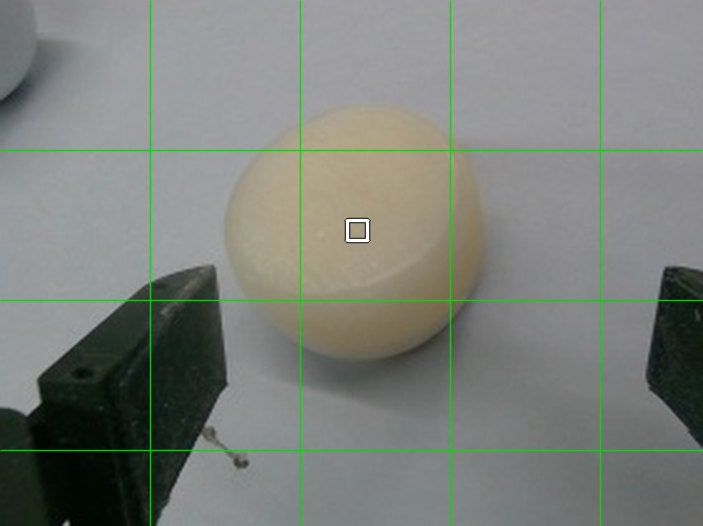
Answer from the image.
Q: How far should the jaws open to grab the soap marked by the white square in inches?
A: ~2.4 inches.
